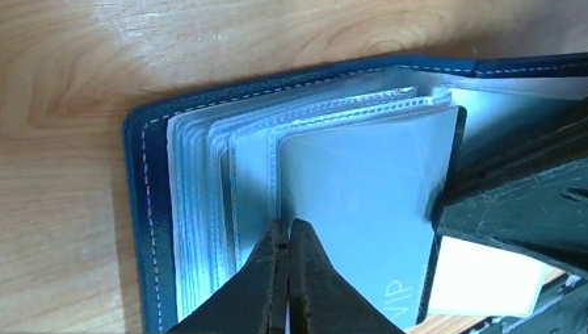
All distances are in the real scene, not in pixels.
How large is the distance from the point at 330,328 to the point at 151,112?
66mm

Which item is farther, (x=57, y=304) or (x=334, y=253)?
(x=334, y=253)

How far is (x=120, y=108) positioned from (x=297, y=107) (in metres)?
0.042

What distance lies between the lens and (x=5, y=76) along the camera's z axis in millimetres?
107

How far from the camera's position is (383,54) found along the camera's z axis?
6.21 inches

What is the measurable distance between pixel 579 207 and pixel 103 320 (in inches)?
5.29

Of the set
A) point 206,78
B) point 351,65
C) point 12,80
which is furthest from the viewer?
point 351,65

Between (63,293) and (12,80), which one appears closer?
(12,80)

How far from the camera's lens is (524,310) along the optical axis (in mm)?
213

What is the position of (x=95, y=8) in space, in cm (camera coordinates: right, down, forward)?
(-3.9, -3.1, 10.9)

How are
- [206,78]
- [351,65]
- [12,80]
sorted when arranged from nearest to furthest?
[12,80] → [206,78] → [351,65]

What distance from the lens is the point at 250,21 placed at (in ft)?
0.425

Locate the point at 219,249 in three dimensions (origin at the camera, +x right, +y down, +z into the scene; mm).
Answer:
(-19, 21, 144)

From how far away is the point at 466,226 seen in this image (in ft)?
0.544

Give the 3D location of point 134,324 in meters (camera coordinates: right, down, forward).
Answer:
(-0.045, 0.044, 0.159)

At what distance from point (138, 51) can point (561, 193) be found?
11.7cm

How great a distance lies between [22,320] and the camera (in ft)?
0.450

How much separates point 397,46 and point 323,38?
1.05 inches

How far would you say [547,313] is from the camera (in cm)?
33.8

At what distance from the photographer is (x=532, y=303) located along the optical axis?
212 mm

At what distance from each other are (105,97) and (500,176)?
0.348 ft

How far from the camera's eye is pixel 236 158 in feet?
0.440

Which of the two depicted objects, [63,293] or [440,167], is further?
[440,167]
